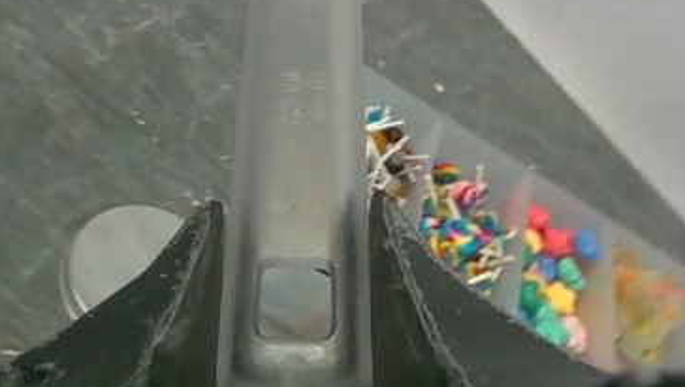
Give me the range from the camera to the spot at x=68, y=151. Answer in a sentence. In camera coordinates, the spot at x=68, y=151 has a depth of 448 mm.
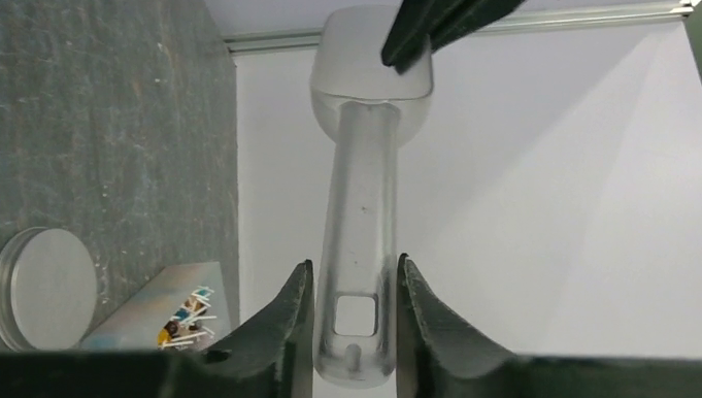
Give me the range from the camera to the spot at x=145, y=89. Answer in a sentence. In camera coordinates, the spot at x=145, y=89 has a depth of 483 mm.
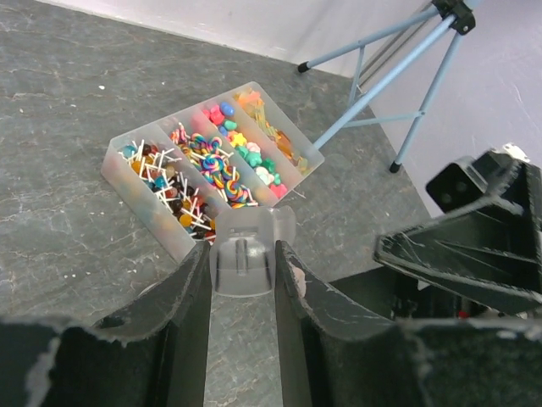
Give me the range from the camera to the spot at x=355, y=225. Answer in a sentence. In camera coordinates, the spot at x=355, y=225 has a depth of 639 mm.
